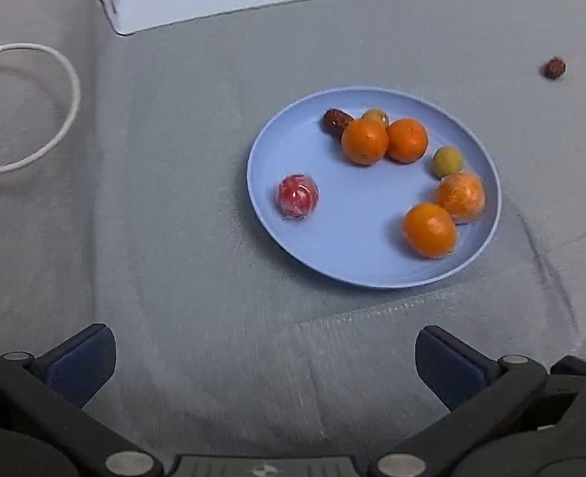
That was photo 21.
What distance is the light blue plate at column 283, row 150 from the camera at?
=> Approx. 37.7 cm
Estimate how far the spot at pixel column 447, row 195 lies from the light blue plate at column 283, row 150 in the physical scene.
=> Approx. 13.8 cm
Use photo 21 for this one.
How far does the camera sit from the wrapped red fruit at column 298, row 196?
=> Approx. 33.6 cm
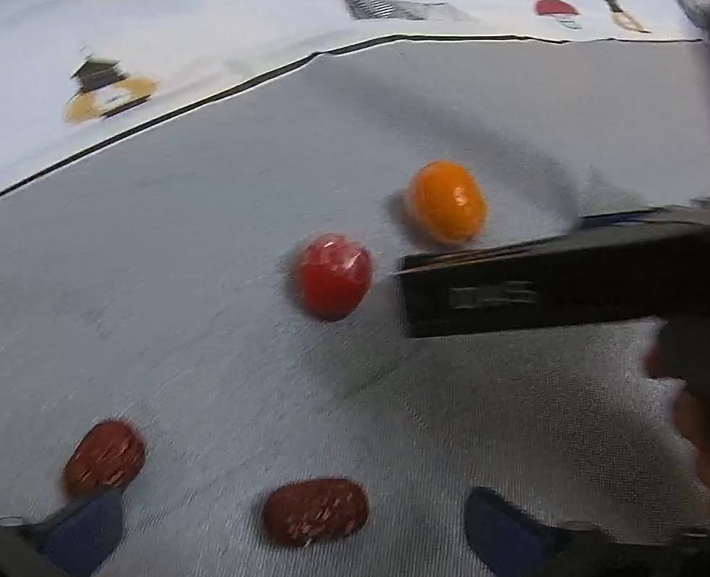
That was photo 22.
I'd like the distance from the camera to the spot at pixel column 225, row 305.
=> Approx. 21.0 cm
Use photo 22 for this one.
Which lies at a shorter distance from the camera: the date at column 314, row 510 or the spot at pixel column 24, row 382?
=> The date at column 314, row 510
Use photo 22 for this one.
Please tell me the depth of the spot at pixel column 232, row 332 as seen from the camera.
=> Approx. 20.2 cm
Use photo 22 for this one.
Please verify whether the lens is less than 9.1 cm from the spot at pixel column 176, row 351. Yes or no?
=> No
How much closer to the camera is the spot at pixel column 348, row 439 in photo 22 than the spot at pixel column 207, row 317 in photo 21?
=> 13.3 cm
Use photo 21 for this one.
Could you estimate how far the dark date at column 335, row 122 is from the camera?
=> Approx. 38.3 cm
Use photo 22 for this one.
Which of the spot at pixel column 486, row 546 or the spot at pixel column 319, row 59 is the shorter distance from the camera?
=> The spot at pixel column 486, row 546
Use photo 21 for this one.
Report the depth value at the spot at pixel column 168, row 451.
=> Approx. 26.8 cm
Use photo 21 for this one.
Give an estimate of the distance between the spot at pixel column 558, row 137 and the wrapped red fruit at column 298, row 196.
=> Approx. 27.6 cm
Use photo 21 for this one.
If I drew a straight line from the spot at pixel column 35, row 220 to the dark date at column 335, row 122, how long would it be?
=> Approx. 25.0 cm
